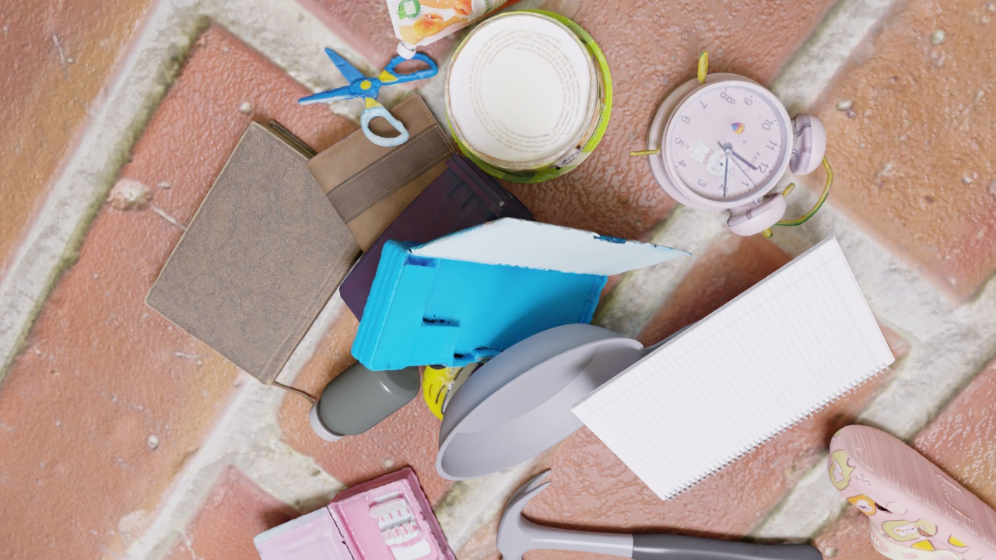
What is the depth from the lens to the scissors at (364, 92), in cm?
62.0
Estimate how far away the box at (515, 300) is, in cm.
55.2
